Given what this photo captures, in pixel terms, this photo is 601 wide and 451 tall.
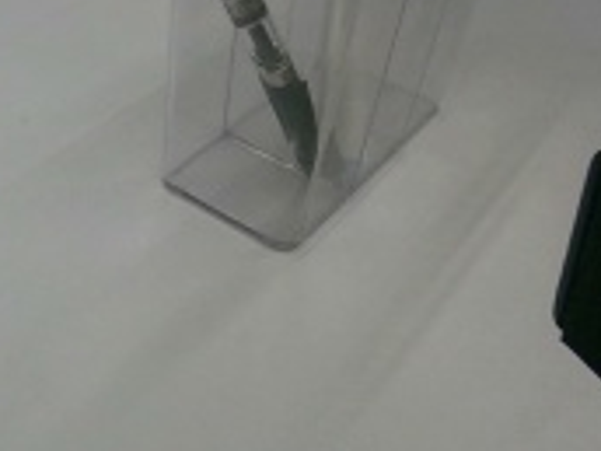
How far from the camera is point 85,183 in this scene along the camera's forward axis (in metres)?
0.28

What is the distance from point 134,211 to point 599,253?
204 millimetres

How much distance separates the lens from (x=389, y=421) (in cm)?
22.6

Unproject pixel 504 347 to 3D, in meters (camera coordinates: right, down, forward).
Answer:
(0.061, 0.038, 0.256)

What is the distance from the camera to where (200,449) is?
0.680 feet

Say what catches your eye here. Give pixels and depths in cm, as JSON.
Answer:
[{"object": "holder", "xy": [323, 54], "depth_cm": 22.2}]

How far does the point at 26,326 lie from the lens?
0.23 meters

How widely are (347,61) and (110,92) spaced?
0.14 meters

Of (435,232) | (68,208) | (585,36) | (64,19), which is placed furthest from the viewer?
(585,36)

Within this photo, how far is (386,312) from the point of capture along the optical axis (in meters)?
0.26

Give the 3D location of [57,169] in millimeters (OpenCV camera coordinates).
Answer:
(-94, -22, 284)

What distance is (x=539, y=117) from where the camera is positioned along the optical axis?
1.186 feet

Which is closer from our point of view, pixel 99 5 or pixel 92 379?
pixel 92 379

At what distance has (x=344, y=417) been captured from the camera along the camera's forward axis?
0.22 metres

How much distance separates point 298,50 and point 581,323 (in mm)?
148

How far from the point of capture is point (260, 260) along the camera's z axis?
266 mm

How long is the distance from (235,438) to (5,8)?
269 millimetres

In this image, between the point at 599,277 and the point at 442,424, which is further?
the point at 442,424
